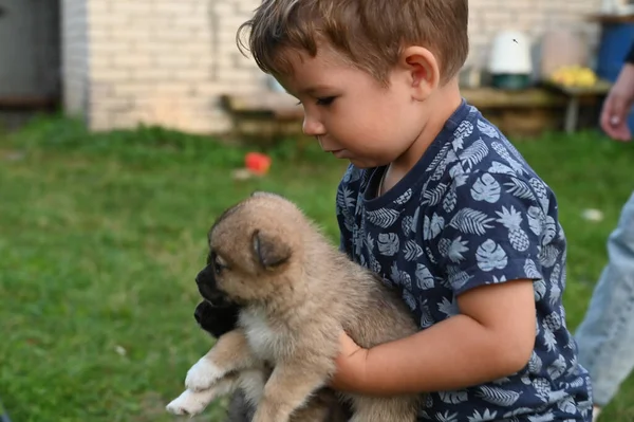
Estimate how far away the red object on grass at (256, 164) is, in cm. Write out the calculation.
Endpoints: (244, 162), (271, 162)
Physical span ≈ 24.2 cm
Span in pixels = 271 - 244 = 27 px
Focal length ≈ 870 px
Depth = focal length · physical span / span in pixels = 870 · 24.2 / 27 = 779.8 cm
